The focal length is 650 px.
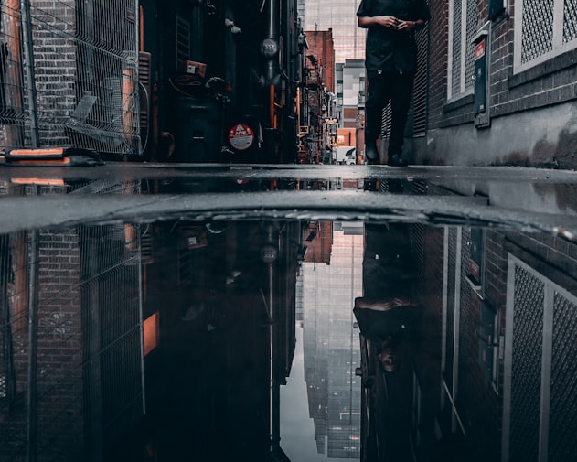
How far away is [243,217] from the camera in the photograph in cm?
157

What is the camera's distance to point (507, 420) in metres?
0.46

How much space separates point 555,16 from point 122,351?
13.5 feet

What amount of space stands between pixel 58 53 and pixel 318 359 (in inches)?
247

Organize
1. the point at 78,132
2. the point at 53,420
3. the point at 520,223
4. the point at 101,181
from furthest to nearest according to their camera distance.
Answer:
1. the point at 78,132
2. the point at 101,181
3. the point at 520,223
4. the point at 53,420

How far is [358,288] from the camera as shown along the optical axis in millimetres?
867

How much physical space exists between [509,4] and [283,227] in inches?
171

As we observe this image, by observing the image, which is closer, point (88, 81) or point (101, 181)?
point (101, 181)

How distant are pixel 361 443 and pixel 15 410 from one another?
0.81ft

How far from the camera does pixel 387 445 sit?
433mm

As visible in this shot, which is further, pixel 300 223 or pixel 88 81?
pixel 88 81

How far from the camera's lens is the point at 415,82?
35.2 ft

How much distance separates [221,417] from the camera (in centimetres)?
46

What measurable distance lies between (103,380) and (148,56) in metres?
7.49

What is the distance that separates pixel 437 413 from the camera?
47 cm

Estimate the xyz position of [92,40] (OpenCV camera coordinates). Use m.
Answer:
(-1.98, -1.92, 6.44)

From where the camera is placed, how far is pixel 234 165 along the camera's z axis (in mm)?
5518

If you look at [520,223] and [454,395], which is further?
[520,223]

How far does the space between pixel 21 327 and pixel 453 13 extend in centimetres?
800

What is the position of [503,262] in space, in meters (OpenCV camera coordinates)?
(0.34, 0.05, 1.02)

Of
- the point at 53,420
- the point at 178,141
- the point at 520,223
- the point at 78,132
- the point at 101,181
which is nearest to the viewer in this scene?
the point at 53,420

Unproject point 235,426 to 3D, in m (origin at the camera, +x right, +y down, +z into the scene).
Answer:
(-0.04, 0.14, 0.45)

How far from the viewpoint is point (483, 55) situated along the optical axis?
5.58 metres
